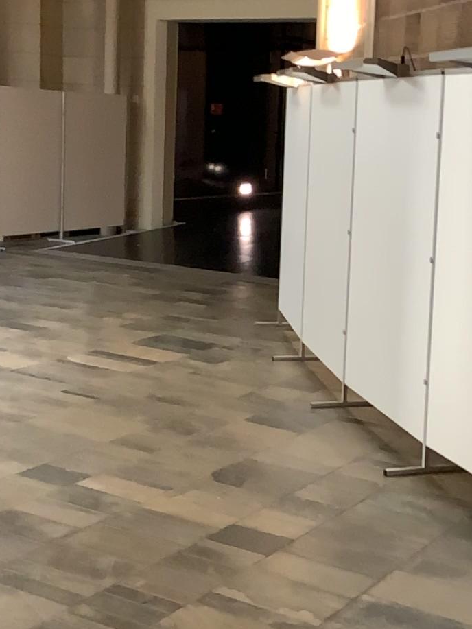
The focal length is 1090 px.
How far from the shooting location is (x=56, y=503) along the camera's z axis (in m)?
4.73

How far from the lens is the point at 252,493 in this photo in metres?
4.94

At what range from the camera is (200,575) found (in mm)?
4083

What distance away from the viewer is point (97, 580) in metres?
4.02
